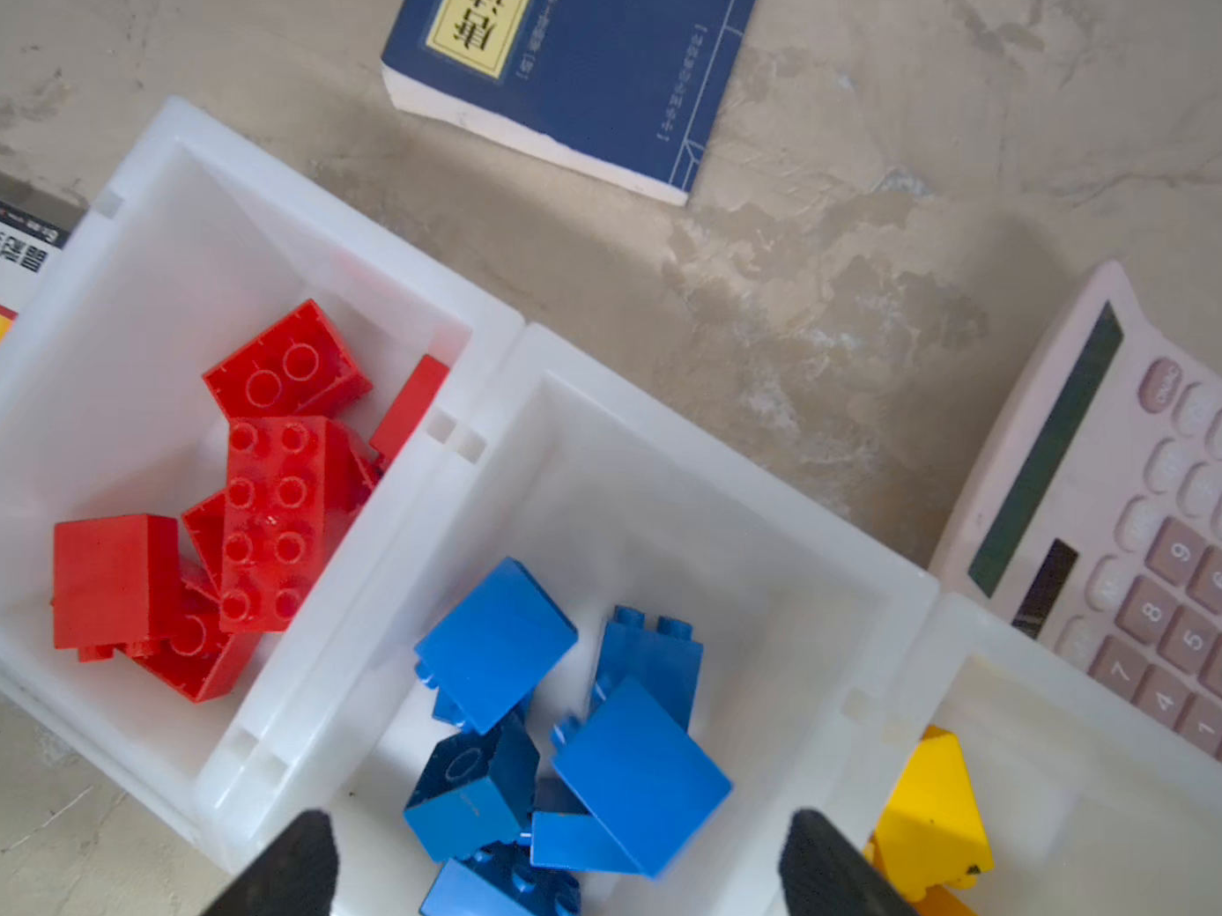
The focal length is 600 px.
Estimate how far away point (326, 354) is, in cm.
21.8
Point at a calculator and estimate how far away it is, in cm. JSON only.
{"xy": [1159, 531], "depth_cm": 19.8}
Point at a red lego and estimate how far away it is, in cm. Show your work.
Position in the image: (290, 373)
Endpoints: (233, 419), (343, 342)
Apparent size = √((343 − 233)² + (419 − 342)²) = 134 px
Real size ≈ 4.7 cm
Distance = focal length × real size / apparent size = 600 × 4.7 / 134 = 21.0 cm
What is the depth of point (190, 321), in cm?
20.1
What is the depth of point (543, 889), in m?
0.19
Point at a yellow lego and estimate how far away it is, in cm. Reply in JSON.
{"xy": [930, 832], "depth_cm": 17.9}
